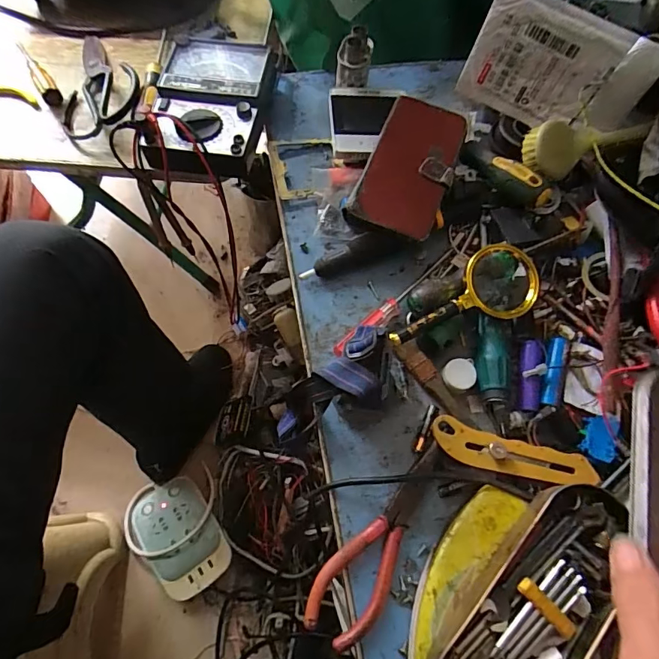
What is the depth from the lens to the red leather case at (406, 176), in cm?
44.7
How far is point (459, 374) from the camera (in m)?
0.401
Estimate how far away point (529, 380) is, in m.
0.397
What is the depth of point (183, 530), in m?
0.729
